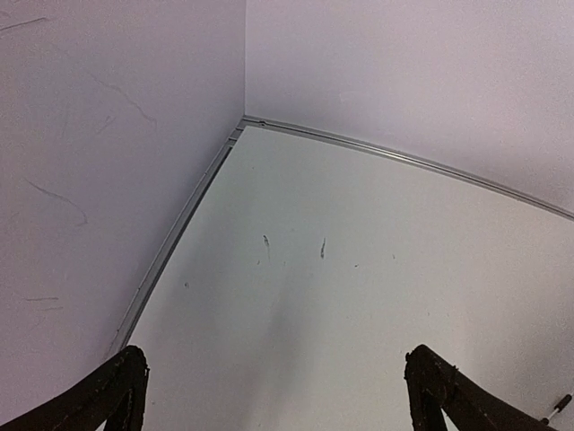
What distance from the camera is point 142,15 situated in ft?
0.642

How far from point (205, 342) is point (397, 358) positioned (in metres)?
0.183

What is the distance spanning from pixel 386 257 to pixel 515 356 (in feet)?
0.667

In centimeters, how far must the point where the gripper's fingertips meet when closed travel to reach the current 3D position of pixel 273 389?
17.6

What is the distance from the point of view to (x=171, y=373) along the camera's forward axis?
0.238 meters

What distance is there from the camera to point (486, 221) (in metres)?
0.377

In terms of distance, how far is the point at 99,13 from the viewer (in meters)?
0.152

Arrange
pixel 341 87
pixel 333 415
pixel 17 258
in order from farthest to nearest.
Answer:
pixel 341 87 → pixel 333 415 → pixel 17 258

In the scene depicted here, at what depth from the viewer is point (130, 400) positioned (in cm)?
7.9

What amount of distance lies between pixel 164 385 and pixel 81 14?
11.65 inches

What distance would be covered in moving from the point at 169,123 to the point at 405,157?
0.367 meters

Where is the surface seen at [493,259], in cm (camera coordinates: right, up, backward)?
(28.5, -6.6, -33.4)

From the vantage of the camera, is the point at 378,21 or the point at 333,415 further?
the point at 378,21

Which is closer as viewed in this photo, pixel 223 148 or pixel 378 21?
pixel 378 21

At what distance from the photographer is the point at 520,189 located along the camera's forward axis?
444 millimetres

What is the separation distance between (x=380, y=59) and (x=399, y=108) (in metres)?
0.084

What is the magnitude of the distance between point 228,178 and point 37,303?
0.915 feet

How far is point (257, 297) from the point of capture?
294 millimetres

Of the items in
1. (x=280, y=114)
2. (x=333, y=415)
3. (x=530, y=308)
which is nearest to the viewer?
(x=333, y=415)

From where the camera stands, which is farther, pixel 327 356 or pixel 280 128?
pixel 280 128

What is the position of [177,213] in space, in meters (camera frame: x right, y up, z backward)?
(-0.123, -0.004, -0.356)

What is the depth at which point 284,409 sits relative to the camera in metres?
0.225

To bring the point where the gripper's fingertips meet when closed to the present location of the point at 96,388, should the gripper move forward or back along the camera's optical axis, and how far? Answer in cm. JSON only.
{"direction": "back", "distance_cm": 3.1}

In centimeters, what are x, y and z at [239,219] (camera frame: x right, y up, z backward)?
(-4.7, -1.1, -35.5)

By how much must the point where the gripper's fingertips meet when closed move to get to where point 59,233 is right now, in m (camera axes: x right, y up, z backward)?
(-0.155, 0.035, -0.084)

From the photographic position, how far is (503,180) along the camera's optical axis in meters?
0.450

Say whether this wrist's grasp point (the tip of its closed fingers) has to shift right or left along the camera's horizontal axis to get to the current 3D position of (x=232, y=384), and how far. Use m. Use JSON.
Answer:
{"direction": "left", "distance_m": 0.041}
